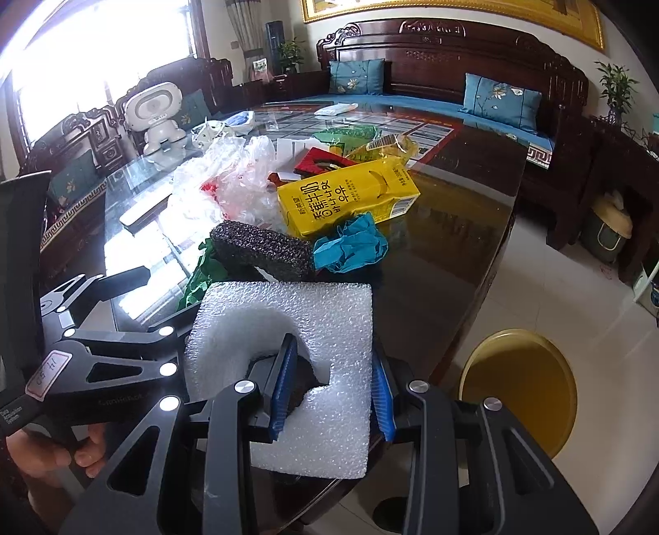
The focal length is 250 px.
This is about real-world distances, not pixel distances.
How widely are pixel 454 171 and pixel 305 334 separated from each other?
1.157 ft

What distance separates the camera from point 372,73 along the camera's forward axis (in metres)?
1.396

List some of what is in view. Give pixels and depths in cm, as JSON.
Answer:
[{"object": "yellow bin", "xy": [519, 387], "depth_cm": 42.6}, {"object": "counter", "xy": [453, 247], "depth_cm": 21.3}, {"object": "yellow carton", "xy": [350, 198], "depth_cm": 20.7}]

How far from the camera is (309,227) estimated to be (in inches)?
7.45

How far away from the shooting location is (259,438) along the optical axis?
6.1 centimetres

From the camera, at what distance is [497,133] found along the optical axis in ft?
1.696

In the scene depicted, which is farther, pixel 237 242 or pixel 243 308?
pixel 237 242

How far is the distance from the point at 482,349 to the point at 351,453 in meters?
0.429

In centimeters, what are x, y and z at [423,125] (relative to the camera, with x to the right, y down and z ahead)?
(24.1, -38.4, 52.6)

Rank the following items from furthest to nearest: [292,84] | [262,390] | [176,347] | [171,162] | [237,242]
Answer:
[292,84] > [171,162] > [237,242] > [176,347] > [262,390]

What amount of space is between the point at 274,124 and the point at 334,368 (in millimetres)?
755

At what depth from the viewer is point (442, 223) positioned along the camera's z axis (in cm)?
23.8

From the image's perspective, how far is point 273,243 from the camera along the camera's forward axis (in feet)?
0.417

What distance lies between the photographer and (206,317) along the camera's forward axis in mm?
112

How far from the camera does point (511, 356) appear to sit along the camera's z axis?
16.61 inches

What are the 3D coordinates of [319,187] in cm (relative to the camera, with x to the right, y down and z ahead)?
(-0.7, -7.5, 20.2)

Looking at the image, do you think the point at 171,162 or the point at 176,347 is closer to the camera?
the point at 176,347

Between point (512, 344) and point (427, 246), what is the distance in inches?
14.78
